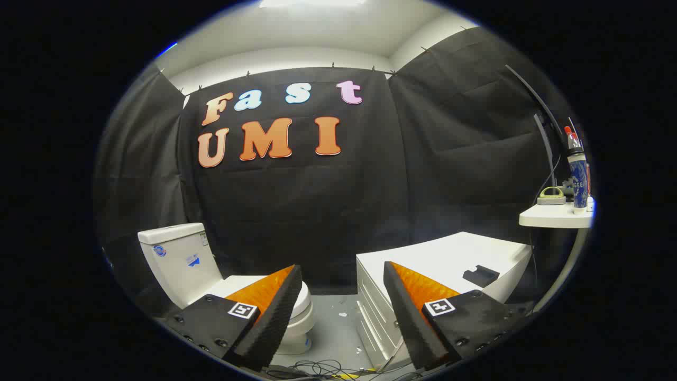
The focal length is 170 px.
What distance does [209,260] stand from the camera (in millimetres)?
608

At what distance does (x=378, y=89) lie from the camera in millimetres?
1273

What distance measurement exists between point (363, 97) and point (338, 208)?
1.120m

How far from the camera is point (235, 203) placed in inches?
47.47

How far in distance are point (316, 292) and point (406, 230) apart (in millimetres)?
1058

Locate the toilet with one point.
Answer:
(185,259)

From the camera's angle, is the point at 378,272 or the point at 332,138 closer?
the point at 378,272

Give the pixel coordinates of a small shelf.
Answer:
(555, 215)

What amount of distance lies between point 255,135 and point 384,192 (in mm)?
1165

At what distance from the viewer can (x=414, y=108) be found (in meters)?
1.135

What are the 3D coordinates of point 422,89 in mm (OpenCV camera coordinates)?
(651, -983, 1015)

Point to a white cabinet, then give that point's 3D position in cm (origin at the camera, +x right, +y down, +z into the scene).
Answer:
(449, 254), at (36.1, 23.8, 46.2)

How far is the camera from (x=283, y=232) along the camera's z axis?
126.4cm

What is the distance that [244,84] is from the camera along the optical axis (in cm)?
110.2

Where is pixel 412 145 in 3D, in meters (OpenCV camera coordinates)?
(0.550, -0.439, 1.233)

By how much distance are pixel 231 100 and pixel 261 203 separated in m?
1.182

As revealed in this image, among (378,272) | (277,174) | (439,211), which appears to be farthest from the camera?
(277,174)

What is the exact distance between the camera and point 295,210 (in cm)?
126.1

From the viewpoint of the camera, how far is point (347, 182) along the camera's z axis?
1.286 metres

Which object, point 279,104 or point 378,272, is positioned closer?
point 378,272
